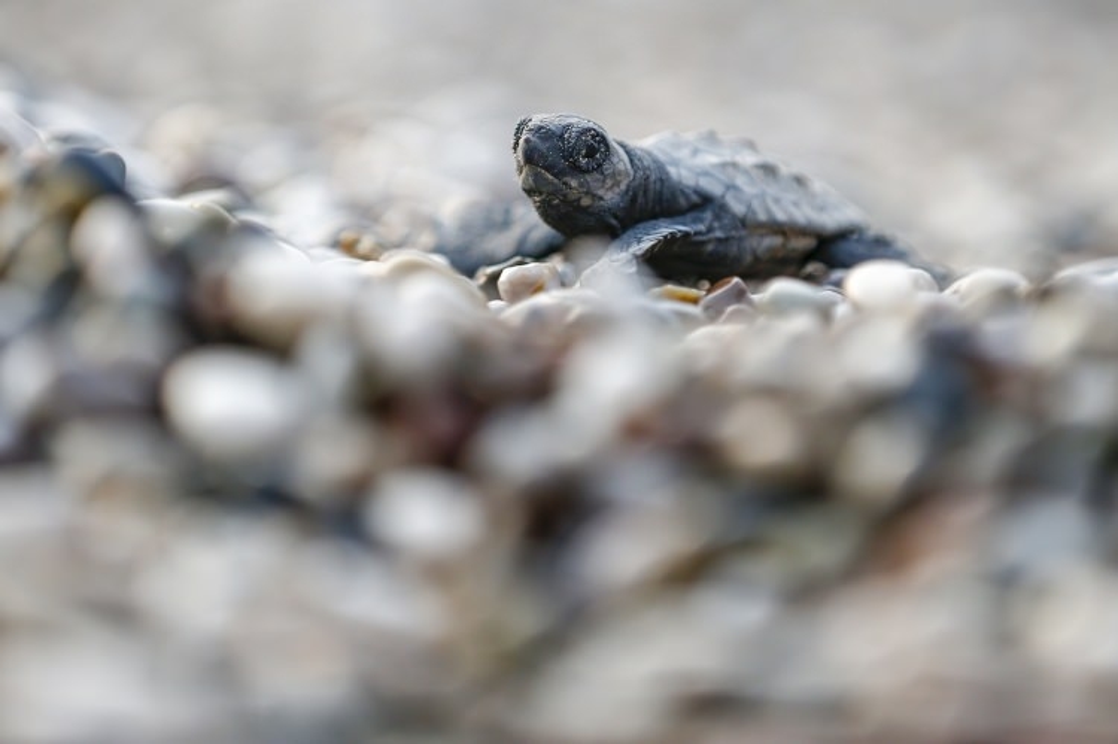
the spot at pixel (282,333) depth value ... 21 centimetres
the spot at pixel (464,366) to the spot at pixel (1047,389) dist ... 6 centimetres
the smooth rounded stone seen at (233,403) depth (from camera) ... 20 centimetres
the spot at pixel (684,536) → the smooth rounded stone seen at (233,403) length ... 5 centimetres
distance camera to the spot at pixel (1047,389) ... 21 centimetres
